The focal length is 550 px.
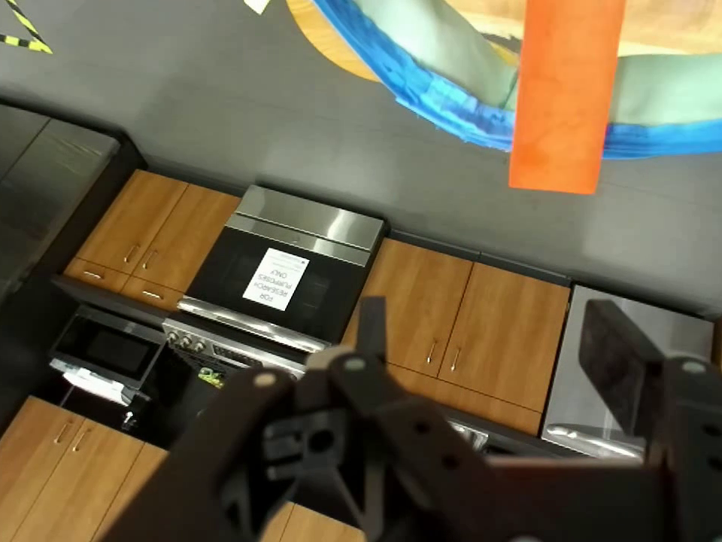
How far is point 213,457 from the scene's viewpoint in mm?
93

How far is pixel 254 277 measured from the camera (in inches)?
96.10

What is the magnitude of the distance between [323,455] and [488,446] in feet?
6.891

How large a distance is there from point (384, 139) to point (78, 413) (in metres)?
1.820

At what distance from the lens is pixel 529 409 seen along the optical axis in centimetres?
206.5

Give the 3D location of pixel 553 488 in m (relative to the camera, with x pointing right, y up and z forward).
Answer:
(0.031, -0.035, 0.088)

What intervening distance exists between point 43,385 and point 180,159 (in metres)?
1.255

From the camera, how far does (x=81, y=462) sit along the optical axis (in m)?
2.344

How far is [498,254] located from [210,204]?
141.4 centimetres

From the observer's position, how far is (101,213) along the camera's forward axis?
2785 mm

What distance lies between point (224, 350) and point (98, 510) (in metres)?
0.778

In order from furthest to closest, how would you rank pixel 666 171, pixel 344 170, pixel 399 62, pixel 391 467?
1. pixel 344 170
2. pixel 666 171
3. pixel 399 62
4. pixel 391 467

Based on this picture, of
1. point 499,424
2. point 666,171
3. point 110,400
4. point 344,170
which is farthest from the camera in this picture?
point 110,400

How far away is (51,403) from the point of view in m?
2.552

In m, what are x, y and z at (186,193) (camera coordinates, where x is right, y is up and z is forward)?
(-0.871, 0.386, 2.809)

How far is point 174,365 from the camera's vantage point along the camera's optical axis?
8.509 feet

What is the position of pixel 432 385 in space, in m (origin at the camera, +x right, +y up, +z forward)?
(0.282, -0.447, 2.148)

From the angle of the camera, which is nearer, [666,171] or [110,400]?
[666,171]

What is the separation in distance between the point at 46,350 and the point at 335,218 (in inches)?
57.95

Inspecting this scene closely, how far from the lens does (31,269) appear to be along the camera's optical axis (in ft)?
8.100

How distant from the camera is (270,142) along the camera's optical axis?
242.3cm

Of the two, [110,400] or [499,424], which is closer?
[499,424]

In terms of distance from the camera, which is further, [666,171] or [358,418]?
[666,171]
